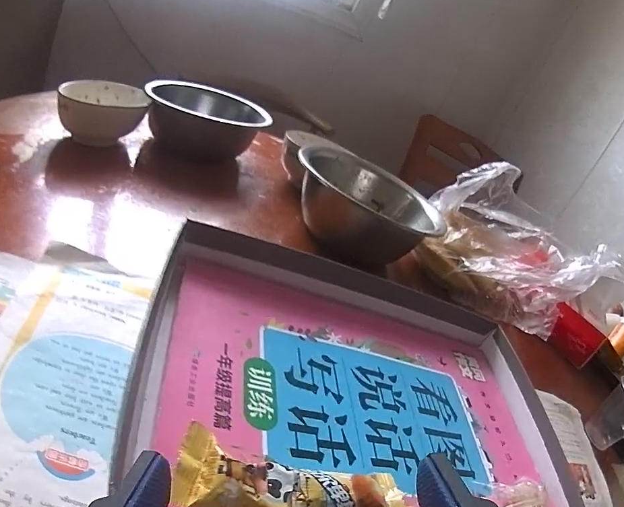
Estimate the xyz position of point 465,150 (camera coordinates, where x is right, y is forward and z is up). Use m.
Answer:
(0.484, 1.253, 0.349)

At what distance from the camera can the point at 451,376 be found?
1.059ft

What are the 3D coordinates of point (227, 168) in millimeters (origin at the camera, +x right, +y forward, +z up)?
(-102, 504, 108)

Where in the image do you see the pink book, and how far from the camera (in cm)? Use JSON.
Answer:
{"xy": [238, 332], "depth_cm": 25.6}

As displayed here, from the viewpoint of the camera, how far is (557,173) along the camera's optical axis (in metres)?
1.144

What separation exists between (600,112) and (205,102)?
1145 millimetres

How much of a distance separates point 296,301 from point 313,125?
3.533 feet

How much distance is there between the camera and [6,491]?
121 millimetres

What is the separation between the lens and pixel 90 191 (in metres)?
0.344

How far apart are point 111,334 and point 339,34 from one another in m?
1.255

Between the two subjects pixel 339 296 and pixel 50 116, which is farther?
pixel 50 116

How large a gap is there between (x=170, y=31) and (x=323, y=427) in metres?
1.268

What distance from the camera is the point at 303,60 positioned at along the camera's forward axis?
1.238m

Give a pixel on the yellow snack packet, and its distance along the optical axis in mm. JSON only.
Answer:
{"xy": [288, 484], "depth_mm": 157}

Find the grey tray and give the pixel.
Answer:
(164, 292)

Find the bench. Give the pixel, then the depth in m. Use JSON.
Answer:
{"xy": [22, 184], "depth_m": 0.312}

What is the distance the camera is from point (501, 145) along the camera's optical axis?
4.644 feet

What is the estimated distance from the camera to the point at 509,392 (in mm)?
327

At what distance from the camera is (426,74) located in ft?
4.285

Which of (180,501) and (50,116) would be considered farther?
(50,116)

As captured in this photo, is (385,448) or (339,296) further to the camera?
(339,296)
